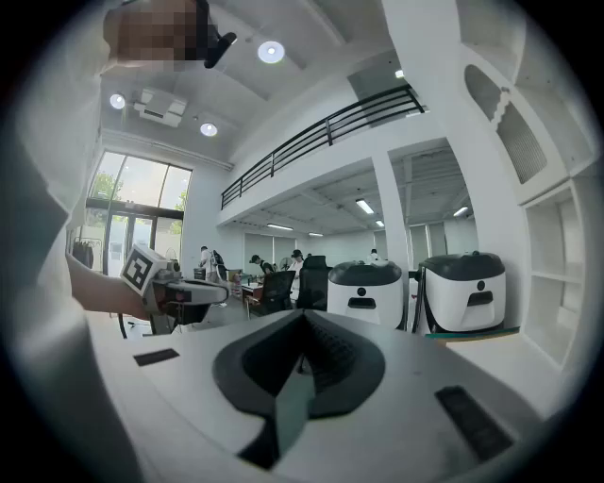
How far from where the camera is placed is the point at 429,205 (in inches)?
145.97

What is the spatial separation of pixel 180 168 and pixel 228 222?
8.784 ft

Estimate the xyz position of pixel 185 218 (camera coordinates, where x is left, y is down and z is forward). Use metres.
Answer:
(3.904, -0.643, 3.934)

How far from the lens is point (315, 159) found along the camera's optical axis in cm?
218.9

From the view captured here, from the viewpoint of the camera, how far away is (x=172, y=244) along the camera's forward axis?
3.69 m

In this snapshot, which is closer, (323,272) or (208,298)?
(208,298)

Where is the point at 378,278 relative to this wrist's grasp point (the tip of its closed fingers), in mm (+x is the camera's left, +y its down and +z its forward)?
(-471, 197, 675)

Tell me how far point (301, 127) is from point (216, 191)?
388.4 centimetres

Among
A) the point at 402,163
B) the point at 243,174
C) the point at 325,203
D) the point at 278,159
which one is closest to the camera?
the point at 402,163

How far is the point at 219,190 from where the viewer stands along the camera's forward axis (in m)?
4.84

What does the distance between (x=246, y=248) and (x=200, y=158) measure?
386.6cm

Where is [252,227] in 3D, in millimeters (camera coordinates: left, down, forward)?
(2119, -417, 5823)

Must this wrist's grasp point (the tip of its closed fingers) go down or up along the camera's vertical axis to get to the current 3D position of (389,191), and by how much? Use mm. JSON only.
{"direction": "up", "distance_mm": 604}

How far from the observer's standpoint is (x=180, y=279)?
233 millimetres

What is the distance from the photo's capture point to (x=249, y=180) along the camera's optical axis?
3833mm

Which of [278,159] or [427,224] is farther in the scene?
[427,224]

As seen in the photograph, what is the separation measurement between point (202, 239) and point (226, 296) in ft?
17.57

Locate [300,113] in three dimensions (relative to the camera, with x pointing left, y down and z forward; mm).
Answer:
(43, -3019, 2803)

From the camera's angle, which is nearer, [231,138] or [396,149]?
[396,149]

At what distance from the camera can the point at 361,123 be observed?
1.91 meters

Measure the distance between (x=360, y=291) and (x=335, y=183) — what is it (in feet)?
8.33

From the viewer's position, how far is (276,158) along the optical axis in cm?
311.6

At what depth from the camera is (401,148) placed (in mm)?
1397

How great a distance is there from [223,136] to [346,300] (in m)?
5.96

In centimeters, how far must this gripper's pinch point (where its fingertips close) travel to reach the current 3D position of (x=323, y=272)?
159.3

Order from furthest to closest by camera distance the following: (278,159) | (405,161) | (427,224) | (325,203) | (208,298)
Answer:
(427,224)
(325,203)
(278,159)
(405,161)
(208,298)

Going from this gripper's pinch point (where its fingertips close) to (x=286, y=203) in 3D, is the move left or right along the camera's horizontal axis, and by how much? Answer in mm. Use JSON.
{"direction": "left", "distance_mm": 427}
